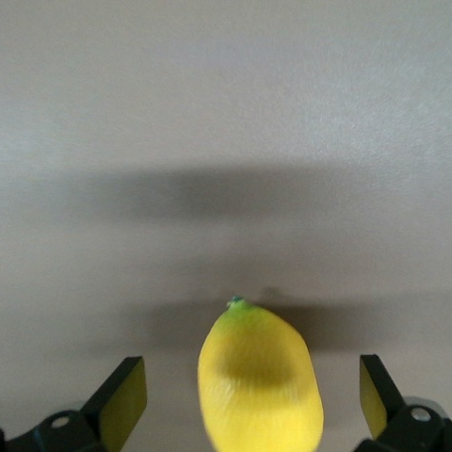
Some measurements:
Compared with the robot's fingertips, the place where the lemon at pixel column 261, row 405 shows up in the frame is lower.
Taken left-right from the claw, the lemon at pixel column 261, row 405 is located 4 mm to the right.
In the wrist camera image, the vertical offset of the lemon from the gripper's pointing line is 17 mm down.
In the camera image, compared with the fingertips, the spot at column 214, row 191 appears higher.
